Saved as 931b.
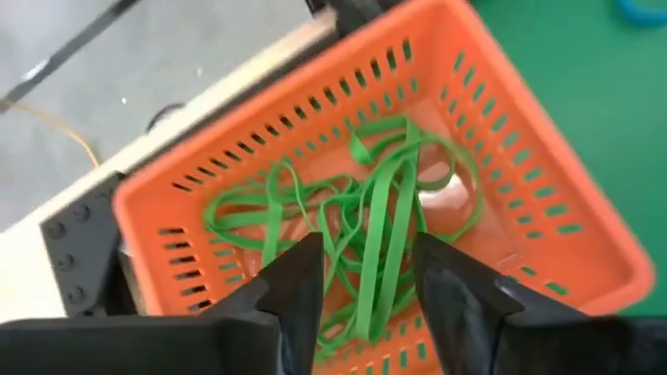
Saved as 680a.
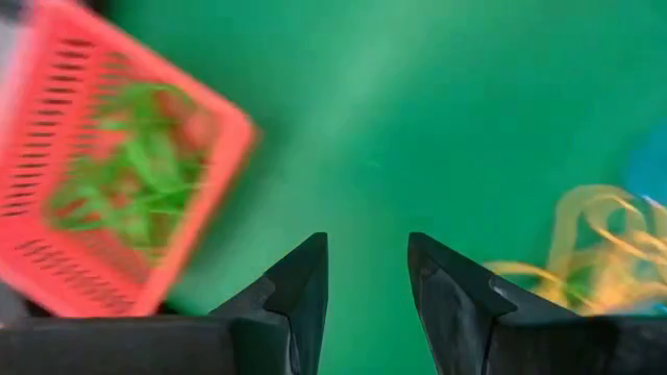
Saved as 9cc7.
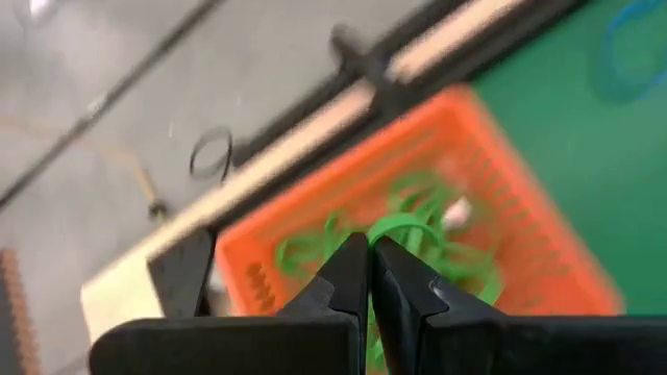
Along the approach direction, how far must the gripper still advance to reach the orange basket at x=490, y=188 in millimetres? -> 67 mm
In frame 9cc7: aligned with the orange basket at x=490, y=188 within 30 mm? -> No
